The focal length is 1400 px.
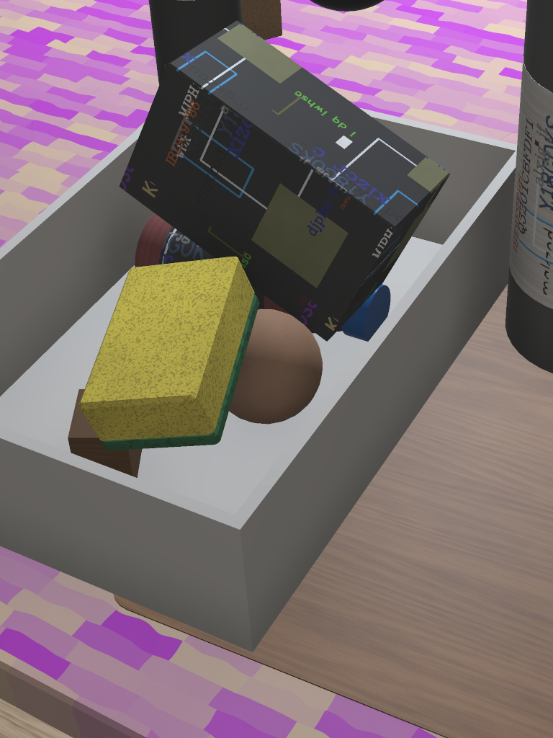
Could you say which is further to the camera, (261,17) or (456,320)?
(261,17)

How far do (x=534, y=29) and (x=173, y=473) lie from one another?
26.1 centimetres

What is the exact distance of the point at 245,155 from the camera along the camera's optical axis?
632 millimetres

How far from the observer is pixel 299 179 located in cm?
62.4

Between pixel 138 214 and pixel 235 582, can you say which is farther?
pixel 138 214

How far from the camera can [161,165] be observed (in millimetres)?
660

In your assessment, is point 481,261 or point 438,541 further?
point 481,261

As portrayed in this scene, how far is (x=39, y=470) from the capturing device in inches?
22.92

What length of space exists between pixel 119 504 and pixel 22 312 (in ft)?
0.577

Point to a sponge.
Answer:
(171, 355)

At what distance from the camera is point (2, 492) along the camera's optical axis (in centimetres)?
60.8

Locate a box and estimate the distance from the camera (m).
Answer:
(280, 176), 0.629 m

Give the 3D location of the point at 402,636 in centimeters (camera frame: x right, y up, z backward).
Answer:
(5.3, -11.2, -58.7)

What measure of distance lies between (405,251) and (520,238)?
0.116 m

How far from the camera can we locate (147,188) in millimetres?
672

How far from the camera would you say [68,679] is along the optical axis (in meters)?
0.581

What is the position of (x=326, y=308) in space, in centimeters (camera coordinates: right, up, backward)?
(2.3, 2.8, -65.5)

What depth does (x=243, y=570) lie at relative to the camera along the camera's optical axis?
1.810 feet

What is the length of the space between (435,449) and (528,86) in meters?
0.174
